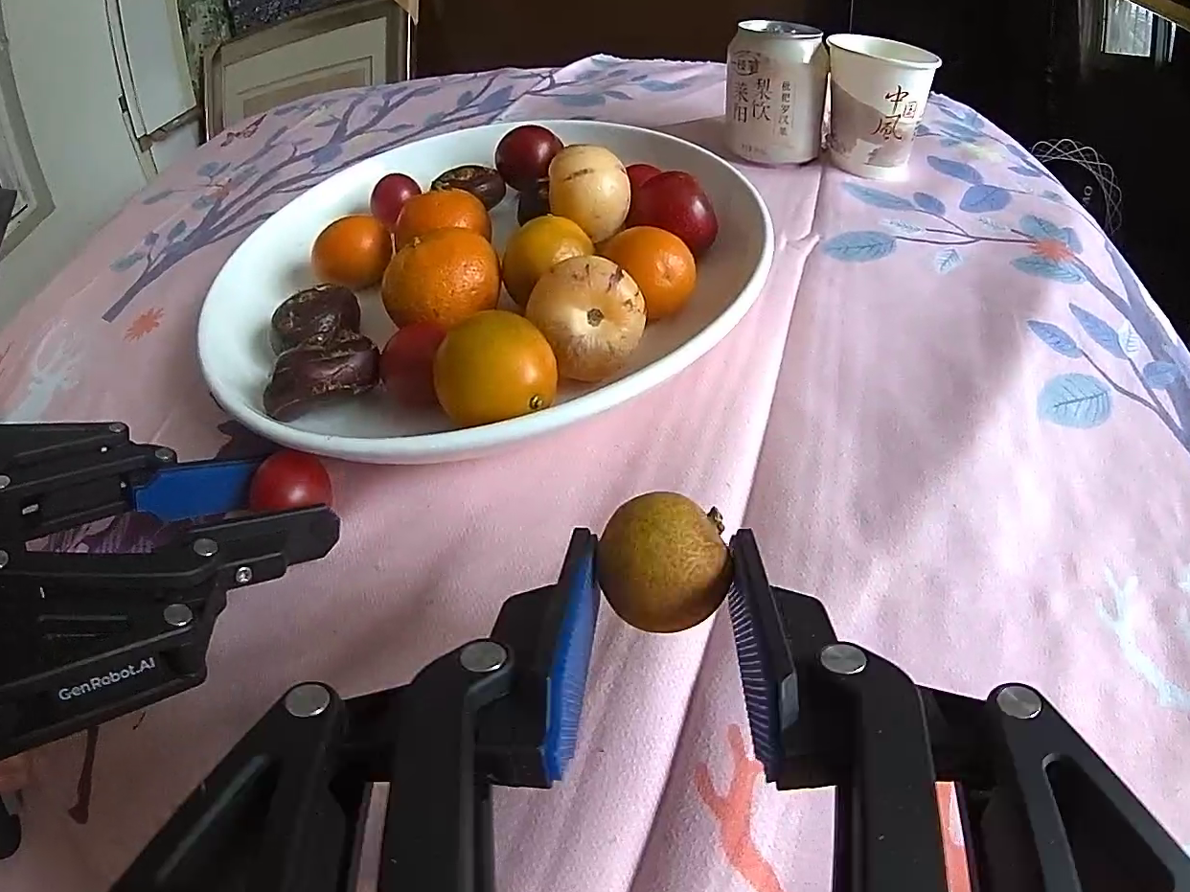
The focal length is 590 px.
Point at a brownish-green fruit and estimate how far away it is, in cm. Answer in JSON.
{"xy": [663, 573], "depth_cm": 10.7}
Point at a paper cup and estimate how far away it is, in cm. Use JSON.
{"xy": [881, 80], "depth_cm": 29.2}
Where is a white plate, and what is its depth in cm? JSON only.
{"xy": [269, 265], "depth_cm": 24.6}
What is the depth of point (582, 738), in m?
0.127
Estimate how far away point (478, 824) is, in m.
0.049
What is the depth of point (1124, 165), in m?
0.853
